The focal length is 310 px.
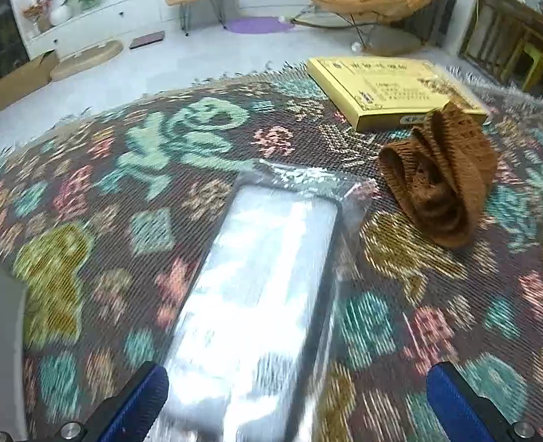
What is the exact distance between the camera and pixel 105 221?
21.8 centimetres

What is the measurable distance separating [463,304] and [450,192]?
0.248ft

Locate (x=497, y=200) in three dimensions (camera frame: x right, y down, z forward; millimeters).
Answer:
(204, -28, 225)

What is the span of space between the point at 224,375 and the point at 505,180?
1.008ft

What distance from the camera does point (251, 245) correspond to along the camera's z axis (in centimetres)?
18.5

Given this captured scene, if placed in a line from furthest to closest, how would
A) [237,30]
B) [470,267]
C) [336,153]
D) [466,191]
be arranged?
[237,30] > [336,153] > [470,267] > [466,191]

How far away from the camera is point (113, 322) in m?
0.169

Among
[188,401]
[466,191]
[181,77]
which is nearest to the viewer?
[188,401]

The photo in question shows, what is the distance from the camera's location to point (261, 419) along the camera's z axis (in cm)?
12.6

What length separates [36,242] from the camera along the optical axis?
0.688 ft

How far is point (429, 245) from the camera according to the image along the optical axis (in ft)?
0.651

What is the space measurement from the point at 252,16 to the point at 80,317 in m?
2.507

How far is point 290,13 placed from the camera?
77.24 inches

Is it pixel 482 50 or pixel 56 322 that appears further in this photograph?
pixel 482 50

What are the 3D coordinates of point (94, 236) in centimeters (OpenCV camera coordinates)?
(-13.8, 0.7, 20.9)

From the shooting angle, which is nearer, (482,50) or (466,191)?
(466,191)

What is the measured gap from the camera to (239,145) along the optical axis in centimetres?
26.1

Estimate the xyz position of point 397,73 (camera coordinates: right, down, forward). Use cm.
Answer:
(14.6, -18.5, 31.9)

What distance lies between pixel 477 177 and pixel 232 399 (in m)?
0.206

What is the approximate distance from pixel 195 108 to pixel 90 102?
157.0cm

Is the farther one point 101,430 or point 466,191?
point 466,191

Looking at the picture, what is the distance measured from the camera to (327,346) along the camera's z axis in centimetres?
15.8

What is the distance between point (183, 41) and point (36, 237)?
2082mm
